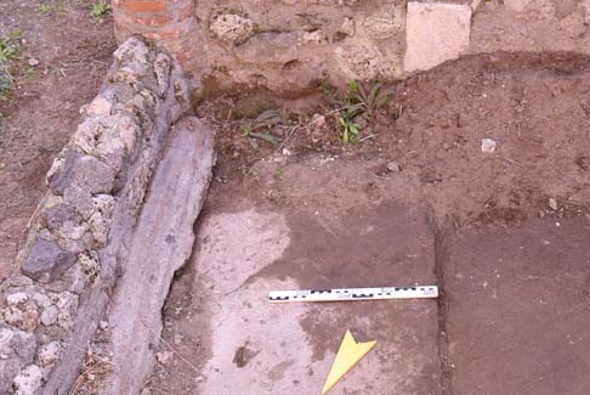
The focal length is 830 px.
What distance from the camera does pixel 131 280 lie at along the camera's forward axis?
12.7 ft

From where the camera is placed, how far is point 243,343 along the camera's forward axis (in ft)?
12.5

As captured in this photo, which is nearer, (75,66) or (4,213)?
(4,213)

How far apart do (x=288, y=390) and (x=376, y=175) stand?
4.68 feet

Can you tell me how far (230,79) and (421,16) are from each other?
45.0 inches

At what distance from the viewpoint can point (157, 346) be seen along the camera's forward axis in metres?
3.80

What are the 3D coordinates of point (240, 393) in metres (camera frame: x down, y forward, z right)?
(0.85, 3.60, -0.23)

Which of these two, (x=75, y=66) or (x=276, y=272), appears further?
(x=75, y=66)

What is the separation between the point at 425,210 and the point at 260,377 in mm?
1282

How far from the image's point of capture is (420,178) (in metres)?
4.47

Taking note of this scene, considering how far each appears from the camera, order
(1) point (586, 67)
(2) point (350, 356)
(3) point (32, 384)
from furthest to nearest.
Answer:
(1) point (586, 67)
(2) point (350, 356)
(3) point (32, 384)

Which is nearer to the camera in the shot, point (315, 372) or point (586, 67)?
point (315, 372)

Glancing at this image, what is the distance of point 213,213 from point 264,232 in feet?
1.08

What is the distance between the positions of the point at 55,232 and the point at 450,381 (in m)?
1.80

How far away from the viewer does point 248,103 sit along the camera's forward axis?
4.91m

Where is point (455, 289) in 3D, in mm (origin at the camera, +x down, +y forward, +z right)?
(439, 3909, 768)

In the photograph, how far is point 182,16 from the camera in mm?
4626

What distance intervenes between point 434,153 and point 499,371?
56.1 inches

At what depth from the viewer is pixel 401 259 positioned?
408 cm

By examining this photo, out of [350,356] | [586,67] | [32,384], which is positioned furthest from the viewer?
[586,67]

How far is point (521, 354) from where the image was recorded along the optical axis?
356cm

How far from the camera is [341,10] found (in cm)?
460

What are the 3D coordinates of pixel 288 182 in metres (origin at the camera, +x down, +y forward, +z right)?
(-0.07, 4.57, -0.03)
